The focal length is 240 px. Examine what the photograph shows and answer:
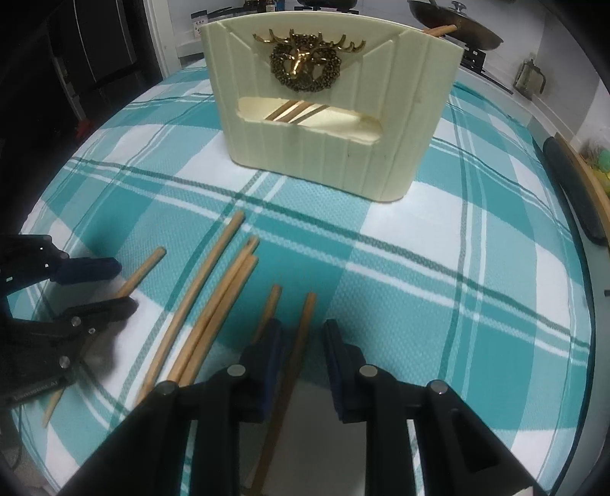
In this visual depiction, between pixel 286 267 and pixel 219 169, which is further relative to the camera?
pixel 219 169

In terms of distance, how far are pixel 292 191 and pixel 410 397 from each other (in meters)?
0.15

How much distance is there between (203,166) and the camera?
0.18 metres

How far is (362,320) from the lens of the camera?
0.13 m

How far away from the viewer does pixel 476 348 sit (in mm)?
113

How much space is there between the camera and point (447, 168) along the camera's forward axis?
0.18 meters

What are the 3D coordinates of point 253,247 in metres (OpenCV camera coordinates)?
(-0.030, -0.010, 0.144)

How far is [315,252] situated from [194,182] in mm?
121

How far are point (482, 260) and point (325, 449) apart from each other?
0.17 m

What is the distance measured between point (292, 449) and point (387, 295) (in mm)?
104

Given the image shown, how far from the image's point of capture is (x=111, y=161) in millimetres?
206

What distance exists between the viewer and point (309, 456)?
0.09 m

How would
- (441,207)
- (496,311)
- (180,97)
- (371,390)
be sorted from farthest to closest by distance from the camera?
(180,97) → (441,207) → (496,311) → (371,390)

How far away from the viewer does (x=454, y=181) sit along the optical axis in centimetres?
17.6

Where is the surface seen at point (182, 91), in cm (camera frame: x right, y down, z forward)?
(-20.9, -30.2, 28.9)

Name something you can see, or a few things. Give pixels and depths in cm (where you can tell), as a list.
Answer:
- lone chopstick (143,271): 13.8 cm
- gold stag badge (305,61)

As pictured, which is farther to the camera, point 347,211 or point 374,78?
point 347,211

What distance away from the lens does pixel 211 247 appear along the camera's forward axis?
0.15 metres
